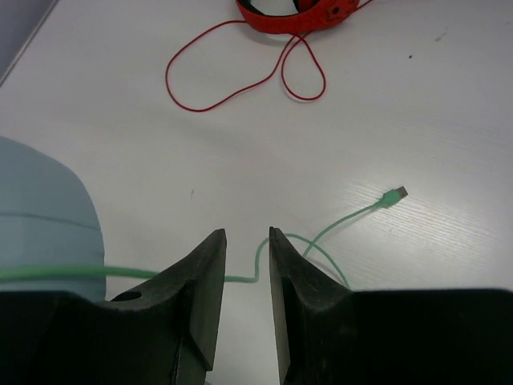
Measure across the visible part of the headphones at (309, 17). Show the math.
Actual span ≈ 14.2 cm
Endpoints: (244, 17), (346, 17)
Span in the image = 346 - 244 = 102 px
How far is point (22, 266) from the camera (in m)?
0.093
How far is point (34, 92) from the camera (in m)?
0.526
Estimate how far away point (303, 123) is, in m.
0.413
